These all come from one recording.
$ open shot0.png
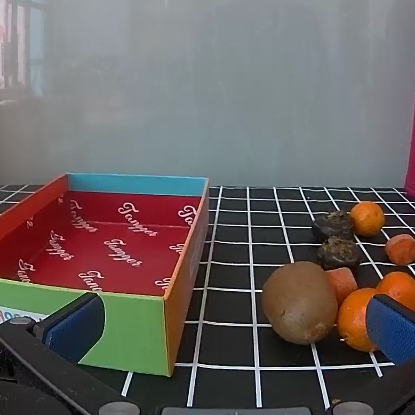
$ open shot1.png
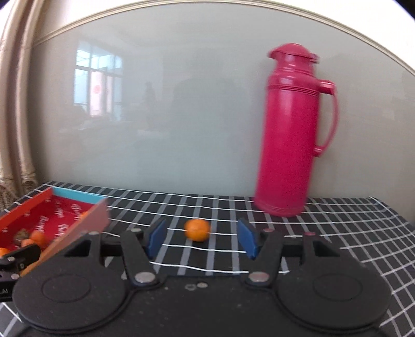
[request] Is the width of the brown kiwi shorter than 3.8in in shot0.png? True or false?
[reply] True
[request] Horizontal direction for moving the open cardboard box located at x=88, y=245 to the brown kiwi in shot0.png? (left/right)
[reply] right
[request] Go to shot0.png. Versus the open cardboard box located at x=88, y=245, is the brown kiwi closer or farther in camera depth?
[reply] closer
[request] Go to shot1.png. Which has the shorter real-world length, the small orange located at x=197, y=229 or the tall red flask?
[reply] small orange
